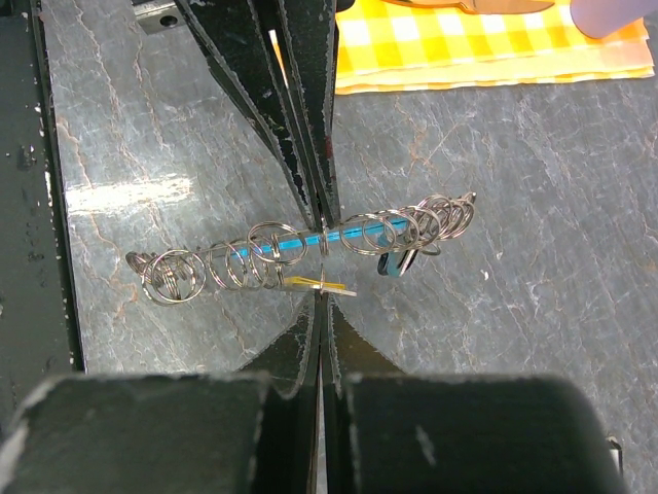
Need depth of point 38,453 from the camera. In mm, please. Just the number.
30
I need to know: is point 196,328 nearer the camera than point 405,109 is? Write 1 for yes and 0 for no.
1
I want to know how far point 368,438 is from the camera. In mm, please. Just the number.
32
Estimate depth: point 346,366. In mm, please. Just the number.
84
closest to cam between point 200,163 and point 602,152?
point 200,163
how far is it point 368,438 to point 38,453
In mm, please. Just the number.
26
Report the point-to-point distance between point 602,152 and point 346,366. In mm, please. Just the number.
485
